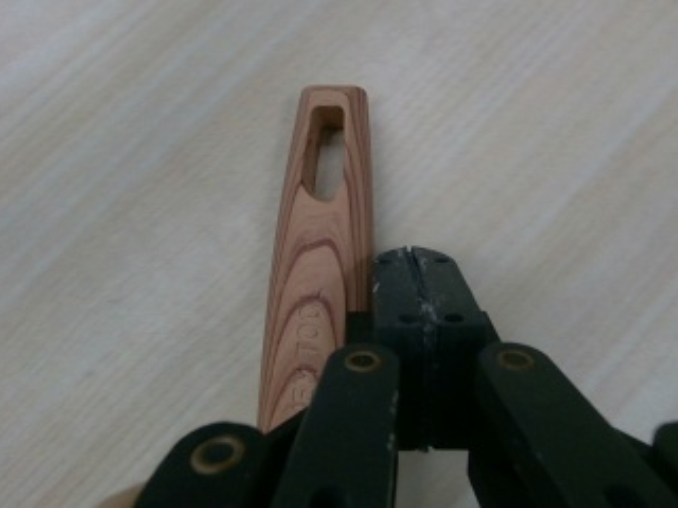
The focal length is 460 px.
1. Estimate depth: the pale wooden counter seen at x=611, y=159. Report lengths in cm. Answer in a sentence.
That's 11.4 cm.
2. Checking: how far is the spot at pixel x=429, y=470 from my camera right now? Report lengths in cm. Tell me briefly.
Roughly 10.1 cm from the viewpoint.
3. How far from the camera would you say the spot at pixel x=465, y=187 is? Report lengths in cm. Answer in a sentence.
It's about 11.5 cm away.
